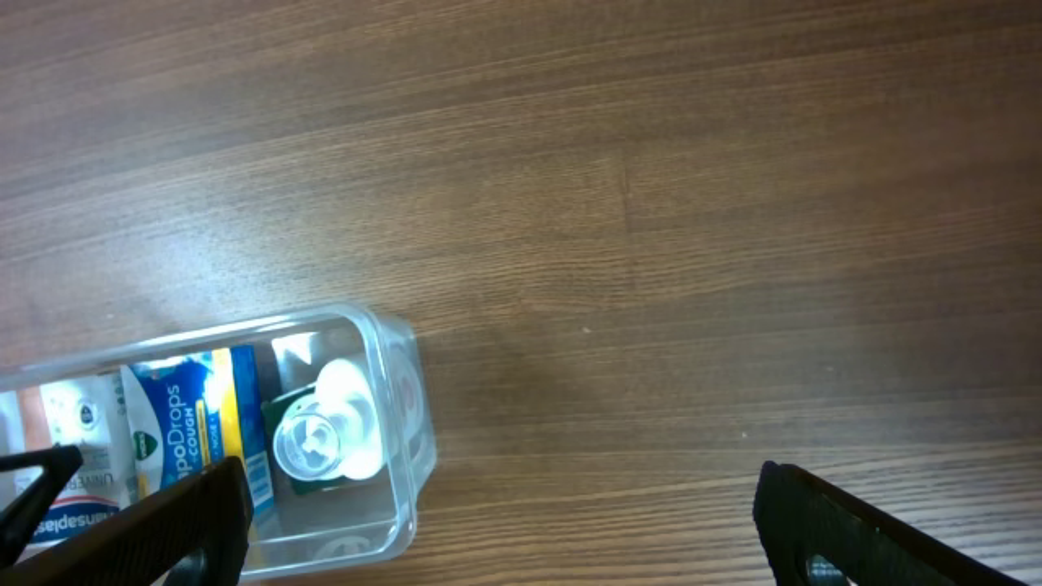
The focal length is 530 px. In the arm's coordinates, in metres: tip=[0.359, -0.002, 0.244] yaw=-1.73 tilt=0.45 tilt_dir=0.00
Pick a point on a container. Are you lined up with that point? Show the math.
Container: at (337, 523)
Going straight down, the gripper lands at: (548, 351)
Error right in the image: about -0.144 m
Error up in the image: about -0.122 m
Image right, in the arm's axes = (cos(yaw), sin(yaw)) = (cos(-1.73), sin(-1.73)) = (-0.159, -0.987)
Image up, in the arm's axes = (-sin(yaw), cos(yaw)) = (0.987, -0.159)
Move = error right * image right + error up * image up = -0.144 * (-0.159, -0.987) + (-0.122) * (0.987, -0.159) = (-0.098, 0.162) m
Goal = tip + move = (0.359, -0.002) + (-0.098, 0.162) = (0.261, 0.160) m
Length of the move = sqrt((-0.098)^2 + 0.162^2) = 0.189 m
Lined up (within 0.02 m)? 0.189 >= 0.02, so no
